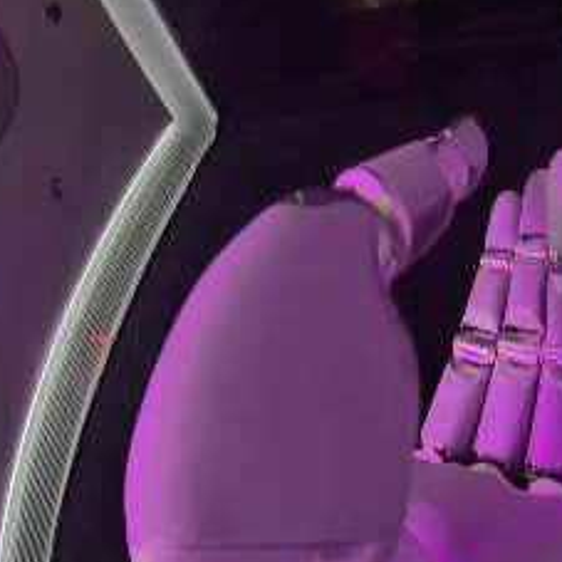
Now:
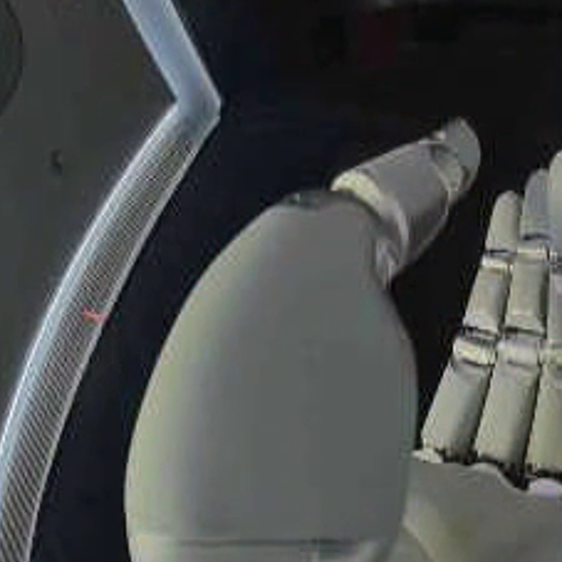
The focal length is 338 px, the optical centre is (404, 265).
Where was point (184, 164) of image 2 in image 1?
[184, 181]
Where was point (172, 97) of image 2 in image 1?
[168, 116]
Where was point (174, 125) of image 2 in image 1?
[172, 143]
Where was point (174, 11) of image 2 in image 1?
[166, 30]
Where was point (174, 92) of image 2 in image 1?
[170, 111]
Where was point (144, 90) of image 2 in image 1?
[141, 111]
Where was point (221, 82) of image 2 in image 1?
[217, 98]
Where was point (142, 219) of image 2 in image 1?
[144, 239]
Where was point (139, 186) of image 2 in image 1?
[140, 207]
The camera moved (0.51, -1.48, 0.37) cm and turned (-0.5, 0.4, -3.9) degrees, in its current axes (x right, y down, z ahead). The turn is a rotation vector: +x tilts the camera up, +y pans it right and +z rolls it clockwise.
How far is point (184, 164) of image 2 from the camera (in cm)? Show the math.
In image 1: (184, 181)
Lens distortion: too large to triangulate
Estimated depth ≈ 104.9 cm
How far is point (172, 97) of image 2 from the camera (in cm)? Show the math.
In image 1: (168, 116)
Lens distortion: too large to triangulate
Estimated depth ≈ 99.5 cm
